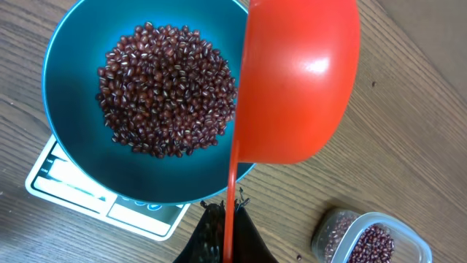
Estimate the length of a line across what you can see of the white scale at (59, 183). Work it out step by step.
True size ≈ 15.2 cm
Edge pixels: (36, 161), (173, 231)
Size in the image = √((173 − 36)² + (231 − 161)²) = 154 px
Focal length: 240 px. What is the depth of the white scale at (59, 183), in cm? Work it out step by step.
Depth = focal length × true size ÷ size in the image = 240 × 15.2 ÷ 154 = 23.7 cm
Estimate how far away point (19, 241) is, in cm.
23.5
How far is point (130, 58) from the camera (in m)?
0.203
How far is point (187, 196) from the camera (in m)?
0.185
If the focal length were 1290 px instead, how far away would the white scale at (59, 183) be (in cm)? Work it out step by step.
Depth = focal length × true size ÷ size in the image = 1290 × 15.2 ÷ 154 = 127.3 cm
